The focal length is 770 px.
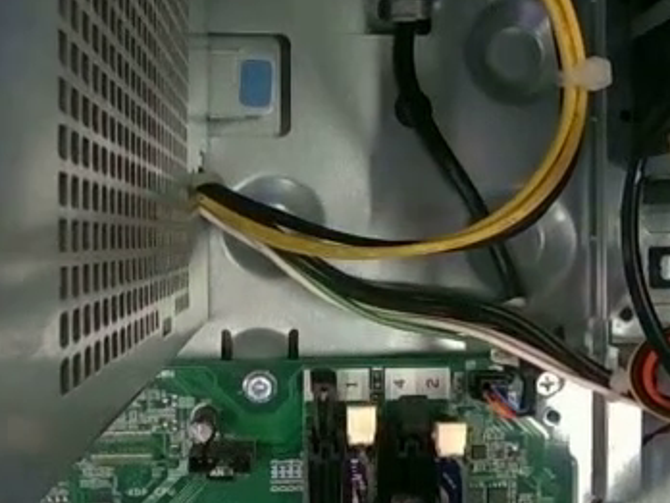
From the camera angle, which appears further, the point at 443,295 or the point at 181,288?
the point at 443,295

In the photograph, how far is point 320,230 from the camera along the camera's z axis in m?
0.168

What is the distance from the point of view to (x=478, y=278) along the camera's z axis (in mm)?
205

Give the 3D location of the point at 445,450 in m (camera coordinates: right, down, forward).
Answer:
(0.025, 0.045, 0.174)

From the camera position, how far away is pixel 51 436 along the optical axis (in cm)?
6.3

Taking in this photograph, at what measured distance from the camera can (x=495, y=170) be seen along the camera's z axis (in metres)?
0.205

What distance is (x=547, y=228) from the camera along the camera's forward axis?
0.206 metres

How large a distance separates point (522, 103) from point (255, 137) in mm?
73

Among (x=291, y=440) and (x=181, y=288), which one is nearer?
(x=181, y=288)

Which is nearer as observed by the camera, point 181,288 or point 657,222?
point 181,288

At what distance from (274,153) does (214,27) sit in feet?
0.119

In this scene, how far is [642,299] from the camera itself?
0.455ft

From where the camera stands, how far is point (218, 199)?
0.570ft

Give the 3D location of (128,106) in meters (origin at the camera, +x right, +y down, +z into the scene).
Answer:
(-0.026, -0.018, 0.097)

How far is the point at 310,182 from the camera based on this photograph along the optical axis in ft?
0.663

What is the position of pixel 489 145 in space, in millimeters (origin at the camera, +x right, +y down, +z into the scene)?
(42, -28, 205)

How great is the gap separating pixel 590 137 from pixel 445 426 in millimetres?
87

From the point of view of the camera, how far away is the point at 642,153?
153mm

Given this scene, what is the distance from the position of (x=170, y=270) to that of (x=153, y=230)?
0.066 feet

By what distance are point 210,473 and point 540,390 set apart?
8.5 centimetres

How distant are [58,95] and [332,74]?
0.468ft
